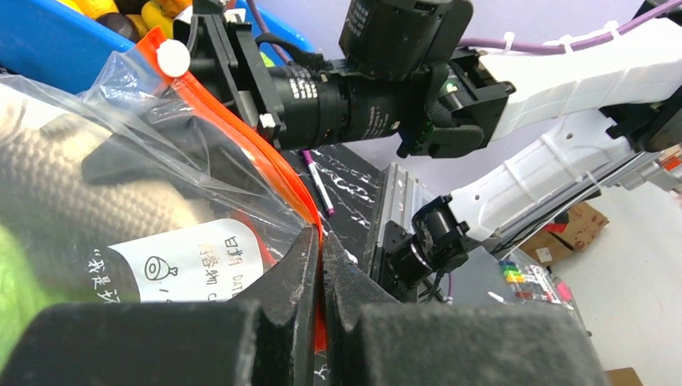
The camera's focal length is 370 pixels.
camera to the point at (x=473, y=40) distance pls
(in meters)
0.302
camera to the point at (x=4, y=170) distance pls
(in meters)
0.162
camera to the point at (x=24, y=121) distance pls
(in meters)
0.168
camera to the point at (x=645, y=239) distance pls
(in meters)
2.279
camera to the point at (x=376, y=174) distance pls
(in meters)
0.753
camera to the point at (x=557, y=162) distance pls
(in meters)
0.427
